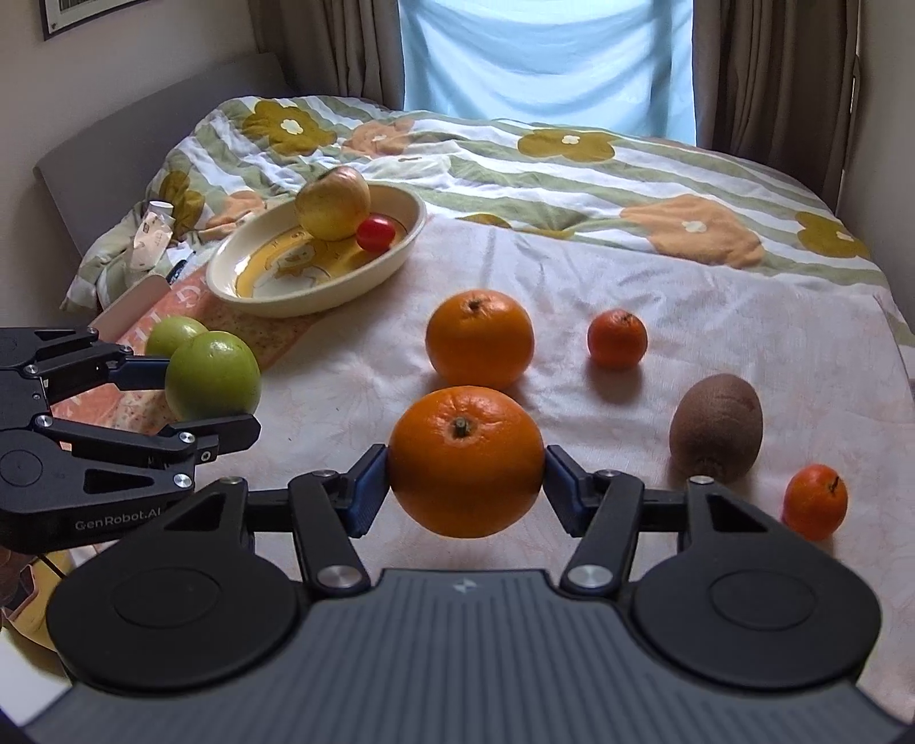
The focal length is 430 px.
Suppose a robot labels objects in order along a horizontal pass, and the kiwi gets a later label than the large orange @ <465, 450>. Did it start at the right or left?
left

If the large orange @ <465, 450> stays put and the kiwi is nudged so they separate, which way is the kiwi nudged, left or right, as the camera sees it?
right

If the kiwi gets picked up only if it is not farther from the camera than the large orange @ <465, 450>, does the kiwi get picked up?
no

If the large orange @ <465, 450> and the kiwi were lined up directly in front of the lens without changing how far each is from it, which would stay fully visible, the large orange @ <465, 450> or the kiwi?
the large orange

